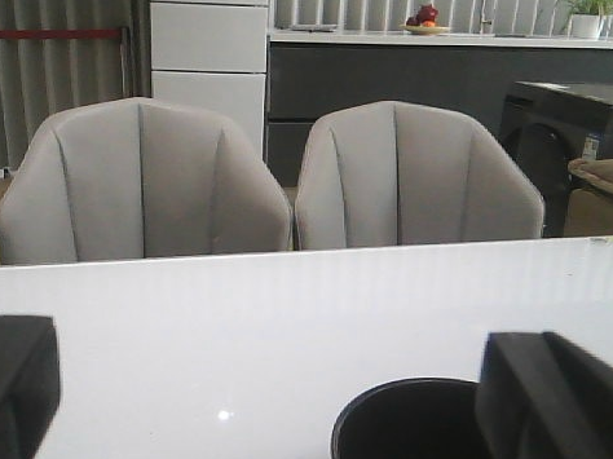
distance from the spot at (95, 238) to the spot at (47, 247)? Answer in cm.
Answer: 9.6
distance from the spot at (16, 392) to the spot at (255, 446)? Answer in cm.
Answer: 46.8
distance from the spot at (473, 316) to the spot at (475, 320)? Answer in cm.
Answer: 1.1
